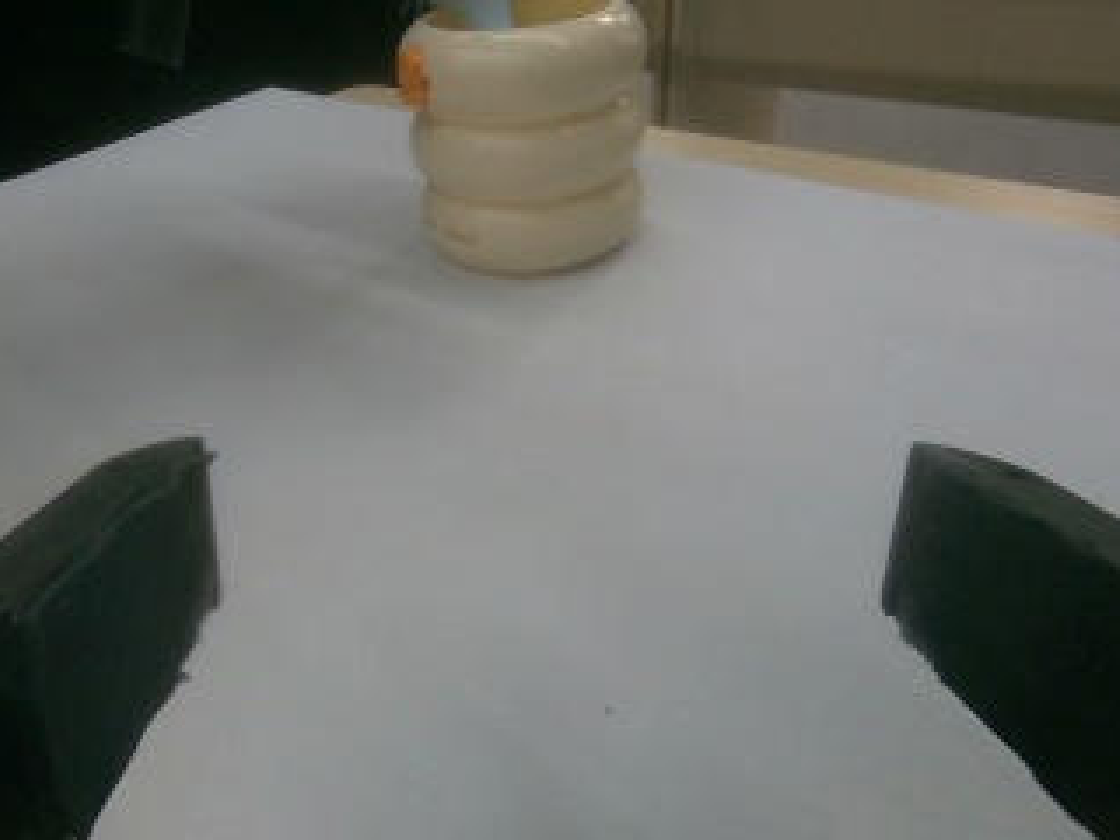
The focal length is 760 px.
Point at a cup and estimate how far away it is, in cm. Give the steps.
Pixel: (533, 148)
Opposite edges: (411, 138), (642, 138)
Span in the image = 642 - 411 = 231 px
Actual span ~ 9.7 cm
Depth = focal length * actual span / span in the image = 760 * 9.7 / 231 = 31.9 cm
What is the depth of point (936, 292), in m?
0.30
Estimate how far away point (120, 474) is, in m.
0.08
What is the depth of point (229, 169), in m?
0.49
